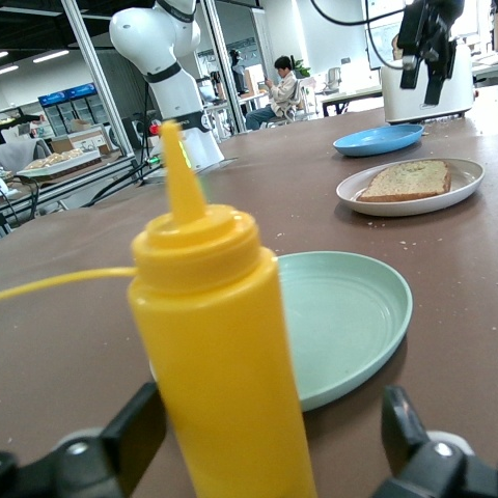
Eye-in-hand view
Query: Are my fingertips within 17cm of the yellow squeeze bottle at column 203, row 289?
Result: yes
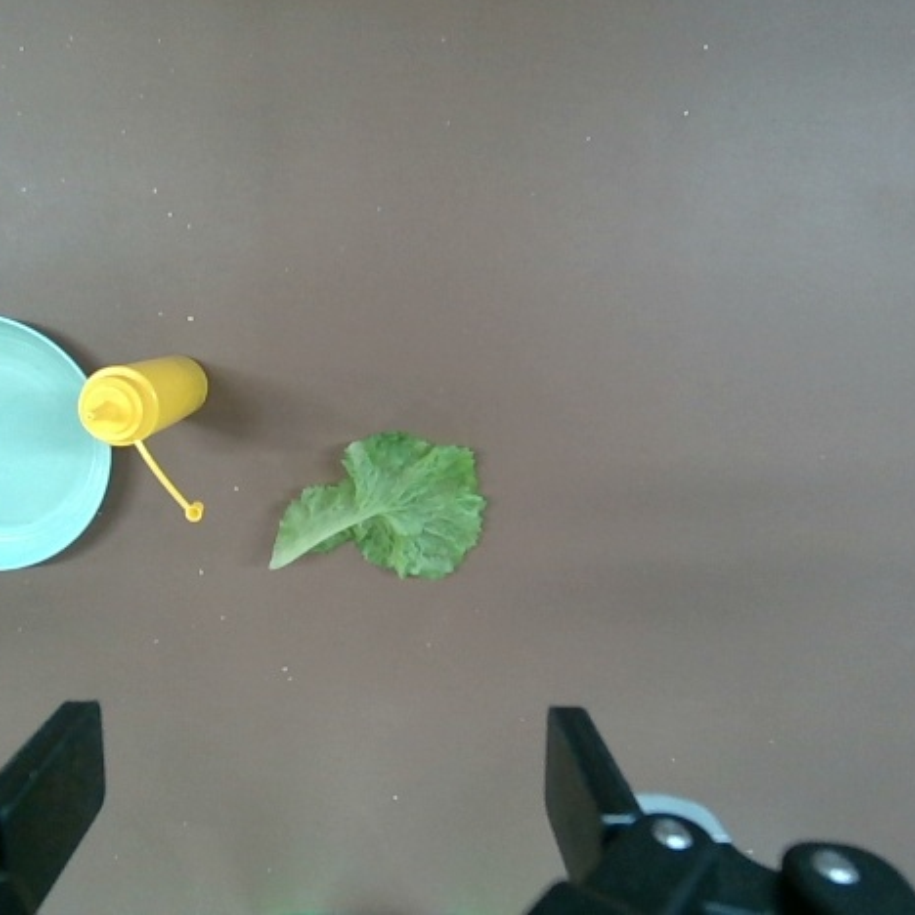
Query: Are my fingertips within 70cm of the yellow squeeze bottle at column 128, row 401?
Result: yes
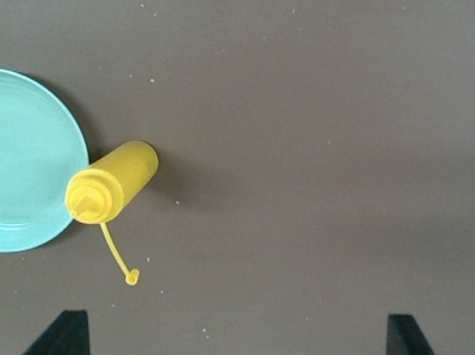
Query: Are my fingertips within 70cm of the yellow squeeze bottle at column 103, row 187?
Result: yes
